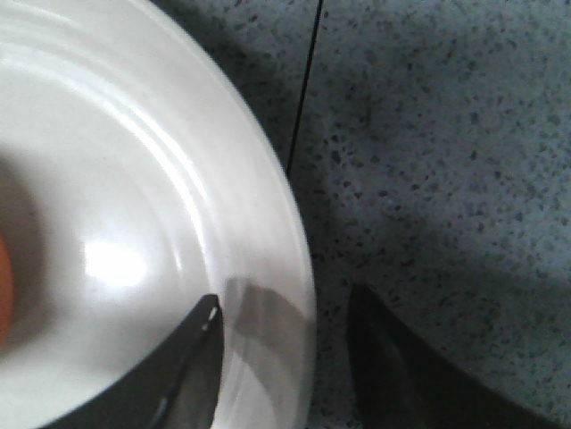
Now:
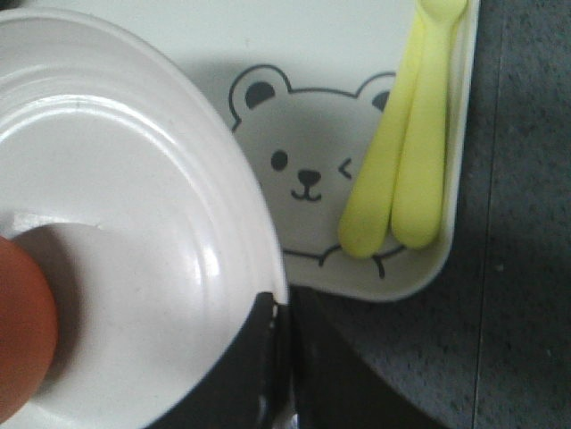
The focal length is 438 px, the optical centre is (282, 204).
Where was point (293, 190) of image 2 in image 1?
out of view
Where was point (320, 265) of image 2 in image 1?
out of view
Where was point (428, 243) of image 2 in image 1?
out of view
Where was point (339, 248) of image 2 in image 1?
out of view
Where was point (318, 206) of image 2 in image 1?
out of view
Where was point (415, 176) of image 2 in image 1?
out of view
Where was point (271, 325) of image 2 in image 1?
on the gripper
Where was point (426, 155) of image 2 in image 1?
out of view
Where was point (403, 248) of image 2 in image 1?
out of view
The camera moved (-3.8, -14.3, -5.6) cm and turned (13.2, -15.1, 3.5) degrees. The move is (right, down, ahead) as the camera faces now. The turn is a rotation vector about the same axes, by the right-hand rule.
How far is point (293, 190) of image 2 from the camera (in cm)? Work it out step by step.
Same point in image 1: out of view, so can't triangulate
Depth by eye: about 22.9 cm
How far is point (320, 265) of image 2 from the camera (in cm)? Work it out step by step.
Same point in image 1: out of view, so can't triangulate
Depth by eye: about 21.5 cm
